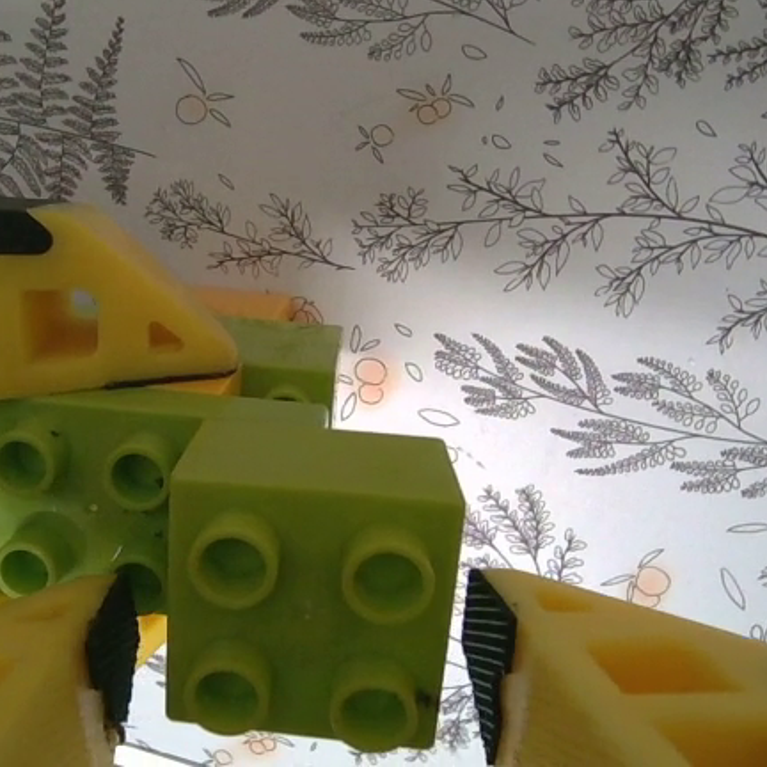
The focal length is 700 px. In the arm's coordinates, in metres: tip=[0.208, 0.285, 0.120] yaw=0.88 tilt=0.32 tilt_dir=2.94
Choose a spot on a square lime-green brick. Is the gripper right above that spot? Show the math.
Square lime-green brick: at (315, 586)
Going straight down, the gripper lands at: (301, 604)
Error right in the image ≈ 0.003 m
Error up in the image ≈ 0.010 m
Image right, in the arm's axes = (cos(yaw), sin(yaw)) = (cos(0.88), sin(0.88)) = (0.637, 0.771)
Image up, in the arm's axes = (-sin(yaw), cos(yaw)) = (-0.771, 0.637)
Move = error right * image right + error up * image up = 0.003 * (0.637, 0.771) + 0.010 * (-0.771, 0.637) = (-0.006, 0.009) m
Target = tip + move = (0.208, 0.285) + (-0.006, 0.009) = (0.202, 0.294) m
Length of the move = sqrt((-0.006)^2 + 0.009^2) = 0.011 m
Lined up (within 0.02 m)? 0.011 < 0.02, so yes
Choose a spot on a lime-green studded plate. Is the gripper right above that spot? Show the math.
Lime-green studded plate: at (13, 483)
Going straight down, the gripper lands at: (301, 604)
Error right in the image ≈ -0.040 m
Error up in the image ≈ 0.017 m
Image right, in the arm's axes = (cos(yaw), sin(yaw)) = (cos(0.88), sin(0.88)) = (0.637, 0.771)
Image up, in the arm's axes = (-sin(yaw), cos(yaw)) = (-0.771, 0.637)
Move = error right * image right + error up * image up = -0.040 * (0.637, 0.771) + 0.017 * (-0.771, 0.637) = (-0.039, -0.020) m
Target = tip + move = (0.208, 0.285) + (-0.039, -0.020) = (0.169, 0.265) m
Length of the move = sqrt((-0.039)^2 + (-0.020)^2) = 0.044 m
Lined up (within 0.02 m)? 0.044 >= 0.02, so no
